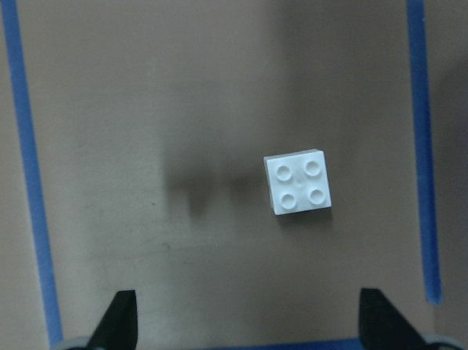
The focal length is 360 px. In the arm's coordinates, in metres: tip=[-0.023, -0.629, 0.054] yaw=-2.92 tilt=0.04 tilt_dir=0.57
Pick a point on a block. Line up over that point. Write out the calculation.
Block: pixel (296, 175)
Where the gripper would land: (245, 244)
Error right in the image: about 0.028 m
Error up in the image: about 0.046 m
Image right, in the arm's axes = (cos(yaw), sin(yaw)) = (cos(-2.92), sin(-2.92)) = (-0.976, -0.220)
Image up, in the arm's axes = (-sin(yaw), cos(yaw)) = (0.220, -0.976)
Move = error right * image right + error up * image up = 0.028 * (-0.976, -0.220) + 0.046 * (0.220, -0.976) = (-0.017, -0.051) m
Goal = tip + move = (-0.023, -0.629) + (-0.017, -0.051) = (-0.040, -0.680) m
Length of the move = sqrt((-0.017)^2 + (-0.051)^2) = 0.054 m
Lined up already (within 0.02 m)? 0.054 >= 0.02, so no
